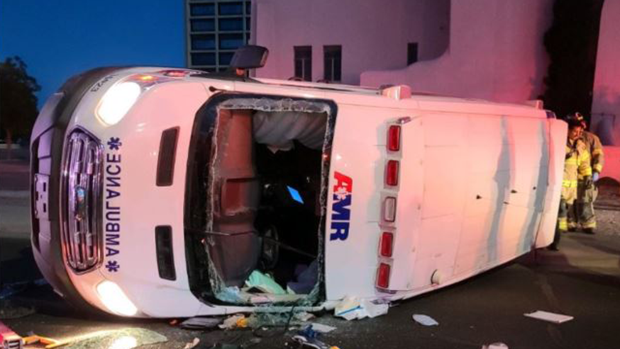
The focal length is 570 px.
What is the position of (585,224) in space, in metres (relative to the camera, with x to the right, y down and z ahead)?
(3.78, 0.69, 7.82)

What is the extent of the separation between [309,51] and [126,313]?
13.9 m

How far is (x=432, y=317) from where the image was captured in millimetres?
4445

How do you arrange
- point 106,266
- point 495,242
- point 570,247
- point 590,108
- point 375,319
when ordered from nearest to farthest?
point 106,266
point 375,319
point 495,242
point 570,247
point 590,108

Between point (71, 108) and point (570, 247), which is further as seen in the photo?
point (570, 247)

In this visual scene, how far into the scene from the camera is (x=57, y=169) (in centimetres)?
361

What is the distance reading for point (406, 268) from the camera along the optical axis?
4.25 m

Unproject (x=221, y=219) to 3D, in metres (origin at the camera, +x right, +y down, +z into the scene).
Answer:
(-0.64, 0.32, 4.11)

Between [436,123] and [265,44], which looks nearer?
[436,123]

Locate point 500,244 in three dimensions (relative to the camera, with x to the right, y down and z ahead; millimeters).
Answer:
(1799, 655, 5363)

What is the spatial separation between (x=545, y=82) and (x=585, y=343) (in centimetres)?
1093

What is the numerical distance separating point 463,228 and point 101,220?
2.84 m

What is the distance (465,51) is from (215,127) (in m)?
11.5

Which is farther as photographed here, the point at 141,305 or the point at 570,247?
the point at 570,247

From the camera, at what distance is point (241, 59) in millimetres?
4488

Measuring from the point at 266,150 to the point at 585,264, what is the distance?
3841 mm

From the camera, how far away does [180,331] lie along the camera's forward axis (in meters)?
3.96

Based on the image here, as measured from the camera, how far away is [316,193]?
16.4 feet

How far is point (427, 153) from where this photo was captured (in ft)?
14.0

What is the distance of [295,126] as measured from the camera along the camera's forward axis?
4348mm

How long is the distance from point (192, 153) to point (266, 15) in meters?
13.6

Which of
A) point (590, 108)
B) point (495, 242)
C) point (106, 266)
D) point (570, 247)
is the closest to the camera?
point (106, 266)

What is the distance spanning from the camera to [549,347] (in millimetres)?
3898
